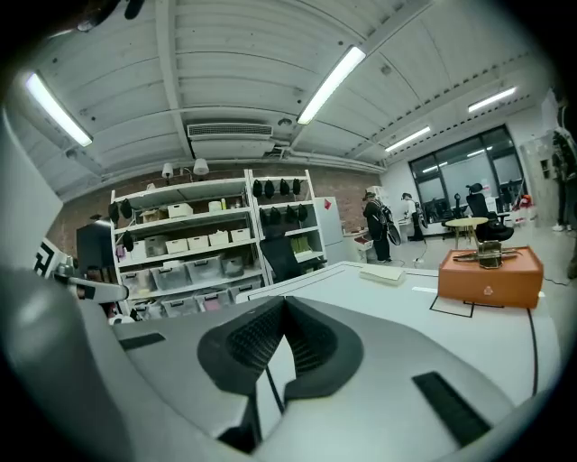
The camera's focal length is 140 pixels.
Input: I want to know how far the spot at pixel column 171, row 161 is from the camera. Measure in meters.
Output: About 1.79 meters
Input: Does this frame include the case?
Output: Yes
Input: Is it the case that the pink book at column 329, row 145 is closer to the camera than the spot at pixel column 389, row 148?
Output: No pink book in this image
